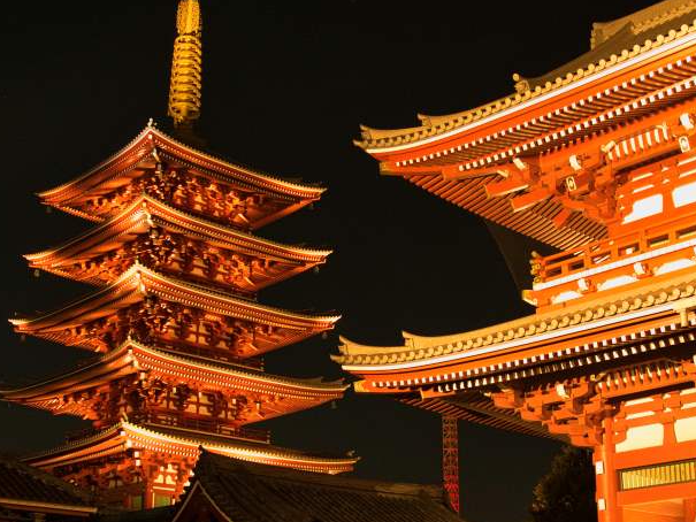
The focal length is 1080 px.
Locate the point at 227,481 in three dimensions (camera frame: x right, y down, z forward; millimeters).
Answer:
(-2955, 5450, 27052)

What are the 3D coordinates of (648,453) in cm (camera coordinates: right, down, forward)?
(530, 341, 1859)

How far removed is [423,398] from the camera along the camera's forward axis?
20.9 metres

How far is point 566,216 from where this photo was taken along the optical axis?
22.3m

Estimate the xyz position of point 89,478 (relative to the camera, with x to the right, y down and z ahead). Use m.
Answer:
(-10.73, 9.13, 46.38)

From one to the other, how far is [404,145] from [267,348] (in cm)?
2985

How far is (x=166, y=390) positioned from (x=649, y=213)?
2967 cm

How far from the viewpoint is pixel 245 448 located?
1770 inches

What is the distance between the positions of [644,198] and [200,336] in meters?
30.9

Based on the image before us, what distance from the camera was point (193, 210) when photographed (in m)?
48.8

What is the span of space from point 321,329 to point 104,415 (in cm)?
1008

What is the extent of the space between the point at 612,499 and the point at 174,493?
28.7 metres

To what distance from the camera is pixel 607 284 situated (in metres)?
19.4

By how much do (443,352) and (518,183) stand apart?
3.89 m

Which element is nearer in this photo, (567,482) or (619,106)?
(619,106)

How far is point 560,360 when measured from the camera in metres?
18.3

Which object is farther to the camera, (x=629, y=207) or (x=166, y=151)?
(x=166, y=151)

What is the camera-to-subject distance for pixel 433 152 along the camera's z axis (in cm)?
2109

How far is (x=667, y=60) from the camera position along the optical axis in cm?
1749

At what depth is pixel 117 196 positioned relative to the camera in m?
49.5

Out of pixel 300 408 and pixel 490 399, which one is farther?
pixel 300 408
